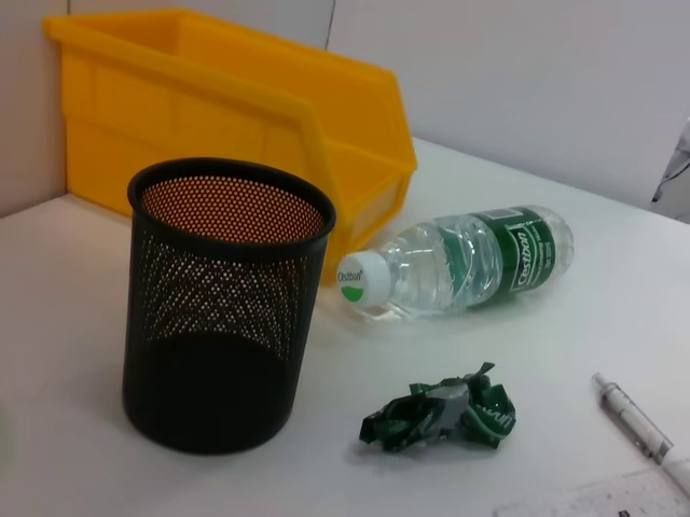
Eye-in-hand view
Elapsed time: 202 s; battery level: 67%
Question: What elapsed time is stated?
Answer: 202 s

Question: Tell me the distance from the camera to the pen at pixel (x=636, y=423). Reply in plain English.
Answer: 13.7 inches.

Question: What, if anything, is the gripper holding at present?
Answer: Nothing visible

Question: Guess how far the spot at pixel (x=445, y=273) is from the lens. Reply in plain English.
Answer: 15.4 inches.

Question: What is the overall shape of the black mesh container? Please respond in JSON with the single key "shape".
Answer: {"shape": "cylindrical"}

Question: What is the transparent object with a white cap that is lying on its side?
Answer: A plastic water bottle

